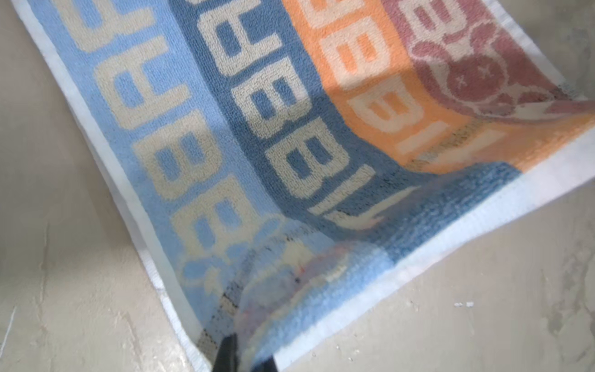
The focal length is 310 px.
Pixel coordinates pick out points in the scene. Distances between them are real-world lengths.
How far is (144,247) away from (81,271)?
0.106 feet

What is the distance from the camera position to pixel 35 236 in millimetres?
139

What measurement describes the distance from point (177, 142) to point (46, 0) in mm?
96

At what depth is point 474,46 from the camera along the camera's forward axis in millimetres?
221

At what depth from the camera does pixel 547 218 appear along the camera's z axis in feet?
0.868

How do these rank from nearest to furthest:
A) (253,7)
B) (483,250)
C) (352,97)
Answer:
1. (253,7)
2. (352,97)
3. (483,250)

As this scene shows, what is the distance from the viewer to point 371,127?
0.190 meters

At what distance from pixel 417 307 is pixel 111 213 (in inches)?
7.73

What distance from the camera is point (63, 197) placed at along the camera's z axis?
0.143 meters

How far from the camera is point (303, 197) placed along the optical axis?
0.556ft

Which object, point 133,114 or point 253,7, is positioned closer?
point 133,114

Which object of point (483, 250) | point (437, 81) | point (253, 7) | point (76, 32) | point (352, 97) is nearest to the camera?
point (76, 32)

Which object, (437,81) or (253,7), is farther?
(437,81)

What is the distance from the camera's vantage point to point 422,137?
0.640 ft

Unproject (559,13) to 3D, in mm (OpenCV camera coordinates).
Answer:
(203, -130, 268)

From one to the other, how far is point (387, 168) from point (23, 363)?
0.209 m

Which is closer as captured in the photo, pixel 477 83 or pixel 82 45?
pixel 82 45

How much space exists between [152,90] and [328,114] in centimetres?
10.0

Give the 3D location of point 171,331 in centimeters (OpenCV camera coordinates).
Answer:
(-6.9, 7.3, 16.7)

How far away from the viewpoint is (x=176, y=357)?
168 millimetres

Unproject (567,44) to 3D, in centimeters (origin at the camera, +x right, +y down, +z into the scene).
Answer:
(20.9, -10.7, 27.1)

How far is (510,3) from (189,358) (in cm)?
31.8

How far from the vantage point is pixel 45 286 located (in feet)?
0.467
